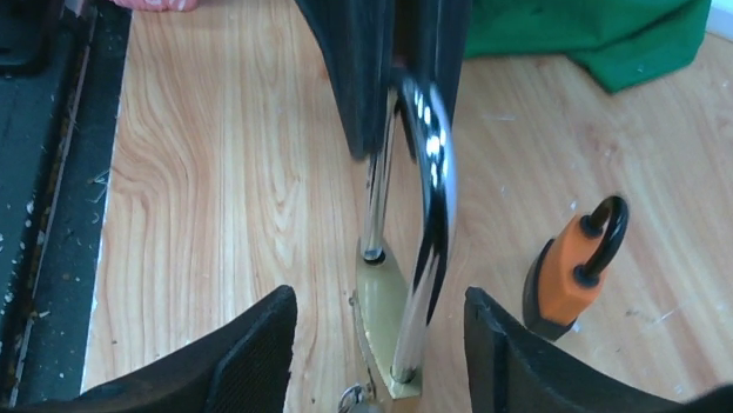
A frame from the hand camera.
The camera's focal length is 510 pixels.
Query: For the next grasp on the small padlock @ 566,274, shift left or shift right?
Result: Looks like right.
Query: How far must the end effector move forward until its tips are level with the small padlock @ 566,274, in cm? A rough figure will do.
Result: 4 cm or so.
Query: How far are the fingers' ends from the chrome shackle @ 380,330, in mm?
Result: Looks like 9 mm.
